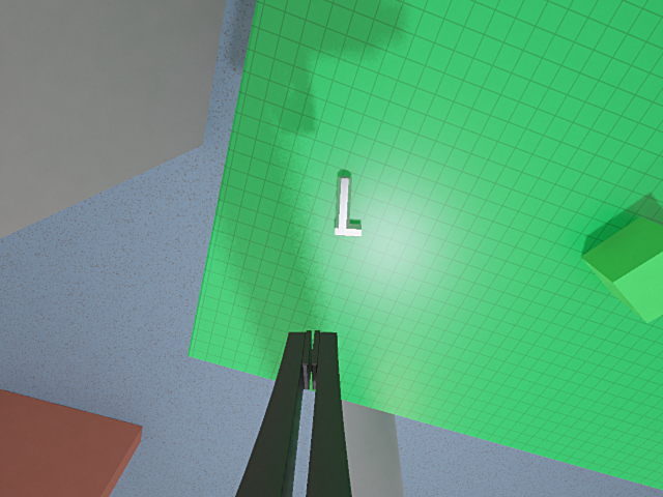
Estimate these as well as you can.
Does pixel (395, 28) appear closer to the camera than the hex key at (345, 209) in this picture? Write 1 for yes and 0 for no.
1
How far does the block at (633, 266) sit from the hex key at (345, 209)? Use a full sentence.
The 3D distance between the hex key at (345, 209) and the block at (633, 266) comes to 6.9 inches.
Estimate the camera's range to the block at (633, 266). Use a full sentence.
The distance between the camera and the block at (633, 266) comes out to 8.2 inches.
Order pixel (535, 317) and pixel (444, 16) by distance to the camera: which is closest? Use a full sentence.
In the depth comparison of pixel (535, 317) and pixel (444, 16), the closer one is pixel (444, 16).
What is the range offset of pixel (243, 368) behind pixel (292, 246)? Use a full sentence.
The depth offset of pixel (243, 368) relative to pixel (292, 246) is 2.1 inches.
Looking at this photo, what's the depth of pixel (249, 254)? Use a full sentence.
In this image, the depth of pixel (249, 254) is roughly 10.0 inches.
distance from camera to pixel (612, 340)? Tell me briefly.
Measured from the camera, pixel (612, 340) is 10.7 inches away.
